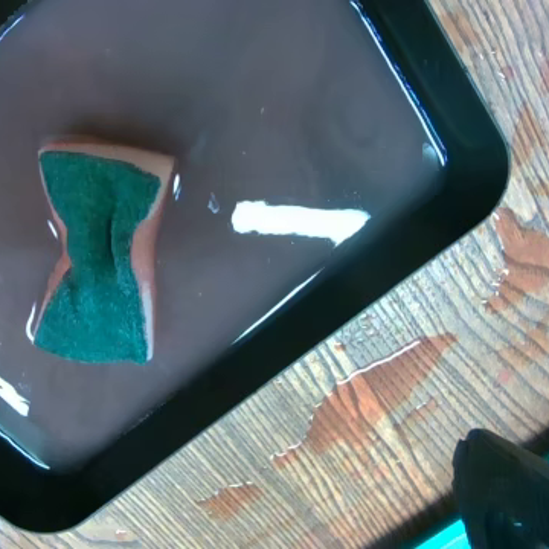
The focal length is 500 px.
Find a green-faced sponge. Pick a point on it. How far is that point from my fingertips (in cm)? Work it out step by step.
Where the fingertips would meet: pixel (210, 451), depth: about 9.5 cm
Green-faced sponge: pixel (104, 180), depth: about 19.8 cm
Ahead = object depth - fingertip depth = 19.8 - 9.5 = 10.3 cm
Right of the fingertips: about -4.4 cm
Down from the fingertips: about -7.2 cm
Total distance = sqrt(ahead^2 + right^2 + down^2) = sqrt(10.3^2 + (-4.4)^2 + (-7.2)^2) = 13.3 cm
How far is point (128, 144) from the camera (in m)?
0.215
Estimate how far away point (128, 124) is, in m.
0.212
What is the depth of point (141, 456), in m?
0.238
